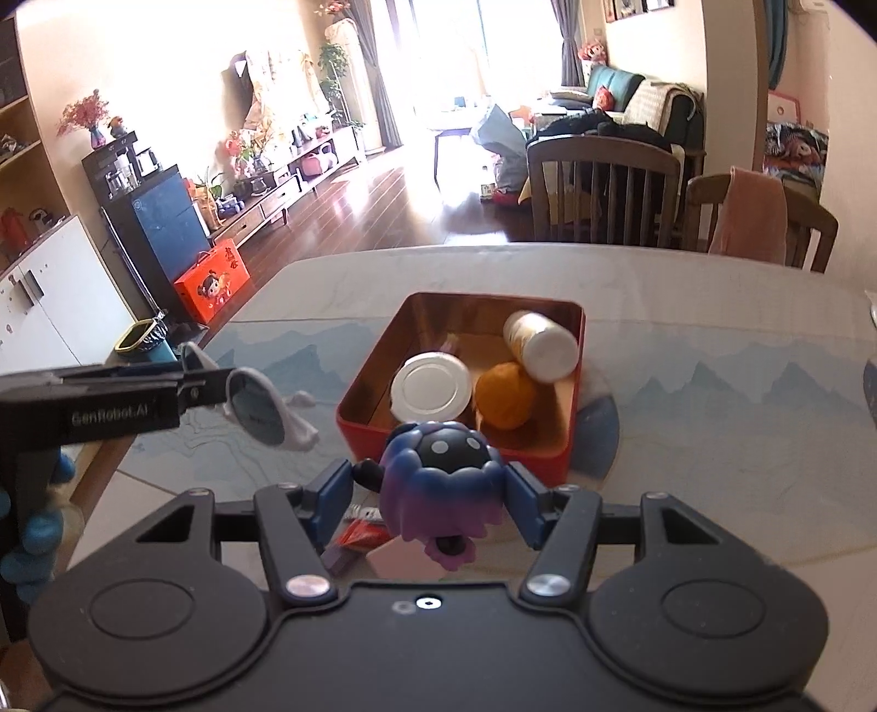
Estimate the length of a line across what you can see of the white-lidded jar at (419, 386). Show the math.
Actual size ≈ 7.0 cm
Edges: (390, 388), (472, 385)
Size in the image = √((472 − 390)² + (388 − 385)²) = 82 px
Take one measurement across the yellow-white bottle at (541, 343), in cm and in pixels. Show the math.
Actual size ≈ 4.3 cm
Edges: (519, 363), (561, 326)
Size in the image = √((561 − 519)² + (363 − 326)²) = 56 px
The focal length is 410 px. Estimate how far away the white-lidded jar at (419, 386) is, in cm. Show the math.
Distance from the camera = focal length × actual size / size in the image = 410 × 7.0 / 82 = 35.0 cm
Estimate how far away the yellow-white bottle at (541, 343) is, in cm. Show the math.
Distance from the camera = focal length × actual size / size in the image = 410 × 4.3 / 56 = 31.5 cm
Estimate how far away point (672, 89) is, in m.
1.272
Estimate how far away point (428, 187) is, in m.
3.109
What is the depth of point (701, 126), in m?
1.326
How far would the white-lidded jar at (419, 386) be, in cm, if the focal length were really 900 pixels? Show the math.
Distance from the camera = focal length × actual size / size in the image = 900 × 7.0 / 82 = 76.8 cm
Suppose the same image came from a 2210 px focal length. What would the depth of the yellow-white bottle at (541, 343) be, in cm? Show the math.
Distance from the camera = focal length × actual size / size in the image = 2210 × 4.3 / 56 = 169.7 cm
